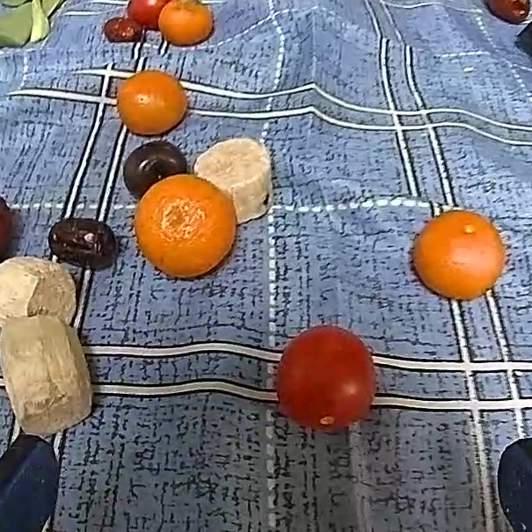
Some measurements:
If you stood behind the camera looking the way it points, which hand would be on the side of the orange at 185,219: left or right? Answer: left
Going left to right through the image, is the orange at 185,219 the first of the red tomato at 326,382 and the orange at 185,219 you would count? Answer: yes
